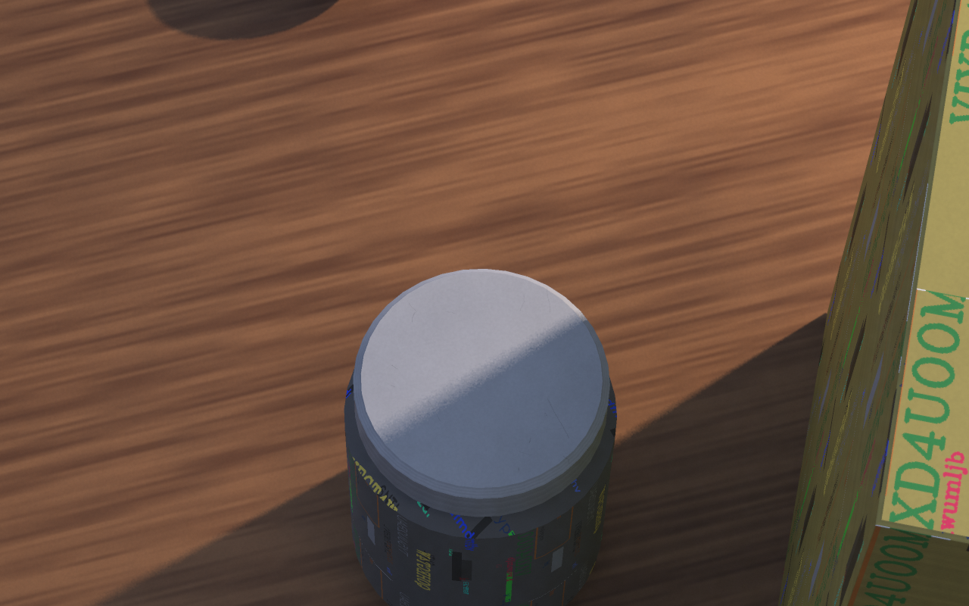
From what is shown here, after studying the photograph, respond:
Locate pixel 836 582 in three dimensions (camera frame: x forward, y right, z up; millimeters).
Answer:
(510, 66, -52)

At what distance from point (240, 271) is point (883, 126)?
0.708 ft

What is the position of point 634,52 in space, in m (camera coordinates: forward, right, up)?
(0.834, 0.046, 0.077)

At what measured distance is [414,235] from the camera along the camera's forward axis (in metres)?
0.802

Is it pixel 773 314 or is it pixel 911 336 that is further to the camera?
pixel 773 314

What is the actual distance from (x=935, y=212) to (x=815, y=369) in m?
0.319

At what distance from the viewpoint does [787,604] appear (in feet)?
2.266

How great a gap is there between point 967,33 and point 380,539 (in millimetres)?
271

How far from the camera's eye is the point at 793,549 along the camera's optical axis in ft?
2.347

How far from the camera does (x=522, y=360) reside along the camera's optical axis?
2.219ft

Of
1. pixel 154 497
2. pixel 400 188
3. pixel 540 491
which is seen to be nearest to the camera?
pixel 540 491

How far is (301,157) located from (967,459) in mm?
399

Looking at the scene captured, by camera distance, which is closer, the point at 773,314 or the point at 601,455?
the point at 601,455

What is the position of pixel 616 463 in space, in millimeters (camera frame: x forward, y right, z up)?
(768, 37, -45)

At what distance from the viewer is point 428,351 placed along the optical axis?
0.677 m

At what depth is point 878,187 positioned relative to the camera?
63.5 cm

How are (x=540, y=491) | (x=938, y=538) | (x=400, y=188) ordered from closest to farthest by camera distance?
(x=938, y=538) < (x=540, y=491) < (x=400, y=188)

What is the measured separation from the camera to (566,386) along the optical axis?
67.3 cm

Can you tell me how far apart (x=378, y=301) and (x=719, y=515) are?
4.65 inches

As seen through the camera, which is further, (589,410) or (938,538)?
(589,410)

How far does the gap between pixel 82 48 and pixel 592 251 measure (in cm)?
17.0

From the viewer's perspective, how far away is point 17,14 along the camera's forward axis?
837 mm

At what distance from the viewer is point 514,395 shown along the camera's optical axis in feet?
2.204
